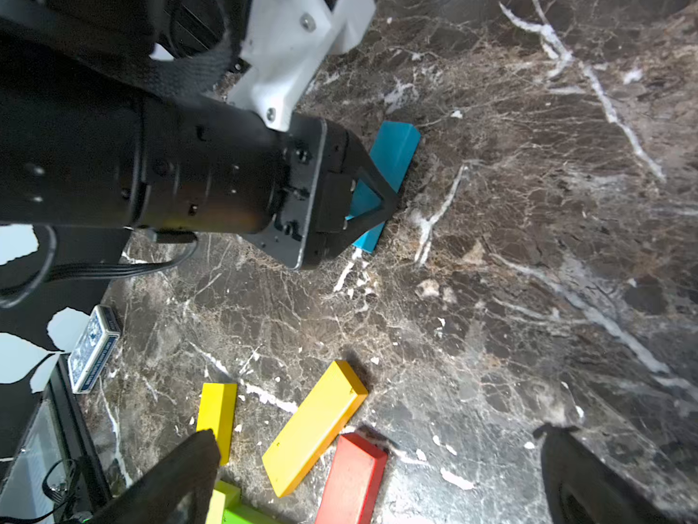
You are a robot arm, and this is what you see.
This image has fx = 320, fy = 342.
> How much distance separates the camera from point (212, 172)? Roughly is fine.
13 cm
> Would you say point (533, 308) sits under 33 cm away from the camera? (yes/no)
Yes
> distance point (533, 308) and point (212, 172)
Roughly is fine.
17 cm
